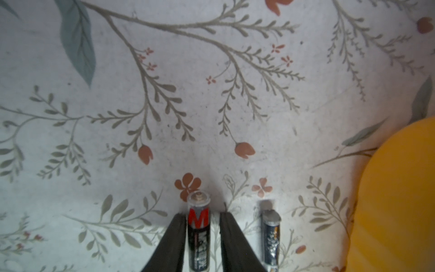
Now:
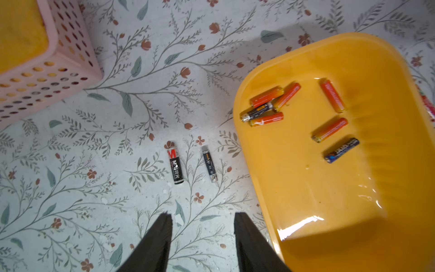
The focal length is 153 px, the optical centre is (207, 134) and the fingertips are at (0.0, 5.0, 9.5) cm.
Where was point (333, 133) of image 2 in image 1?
out of view
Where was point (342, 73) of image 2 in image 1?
out of view
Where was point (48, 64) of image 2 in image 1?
out of view
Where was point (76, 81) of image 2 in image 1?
out of view
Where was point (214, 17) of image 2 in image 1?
out of view
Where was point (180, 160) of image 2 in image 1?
[211, 226]
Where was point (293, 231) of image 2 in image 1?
out of view
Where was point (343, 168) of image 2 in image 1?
out of view
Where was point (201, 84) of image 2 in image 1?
[311, 48]
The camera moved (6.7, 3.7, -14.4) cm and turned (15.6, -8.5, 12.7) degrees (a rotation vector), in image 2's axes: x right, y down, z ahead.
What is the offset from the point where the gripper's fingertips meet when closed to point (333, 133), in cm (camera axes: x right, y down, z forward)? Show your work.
Match in image 1: out of view, so can't triangulate
Depth ~ 19.5 cm
Right of the camera = (x - centre x) * depth / focal length = (333 - 207) * 19.5 / 153 = 16.1 cm
Down from the camera = (y - centre y) * depth / focal length = (133 - 134) * 19.5 / 153 = -0.1 cm
From the fingertips = (right, down, depth) - fingertips = (16.1, -0.1, 19.5) - (0.0, 5.0, 9.5) = (16.1, -5.1, 10.0) cm
Would closing now pinch that exact spot? no
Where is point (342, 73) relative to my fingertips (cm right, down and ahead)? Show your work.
Match in image 1: out of view, so can't triangulate
Depth ~ 18.7 cm
Right of the camera ~ 16.7 cm
Down from the camera ~ -7.0 cm
From the fingertips = (right, down, depth) - fingertips = (16.7, -7.0, 18.7) - (0.0, 5.0, 9.5) = (16.7, -12.0, 9.2) cm
Would closing now pinch that exact spot? no
